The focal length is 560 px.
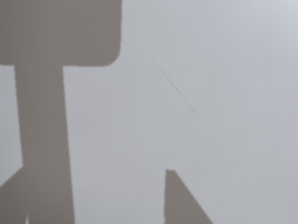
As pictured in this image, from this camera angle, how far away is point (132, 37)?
0.853ft

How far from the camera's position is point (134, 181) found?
11.05 inches

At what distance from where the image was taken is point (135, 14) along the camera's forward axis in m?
0.257

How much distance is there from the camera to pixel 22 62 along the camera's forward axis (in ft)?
0.893

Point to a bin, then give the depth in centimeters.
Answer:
(196, 131), 26.8 centimeters

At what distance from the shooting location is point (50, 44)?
0.267 meters

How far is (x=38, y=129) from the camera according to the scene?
0.923 feet

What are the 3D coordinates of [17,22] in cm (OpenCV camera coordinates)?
(-6.3, -4.3, 26.7)

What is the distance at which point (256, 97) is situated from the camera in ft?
0.848

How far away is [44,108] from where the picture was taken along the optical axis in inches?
10.92
